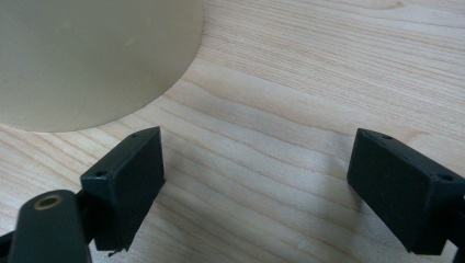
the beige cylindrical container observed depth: 3.2 in.
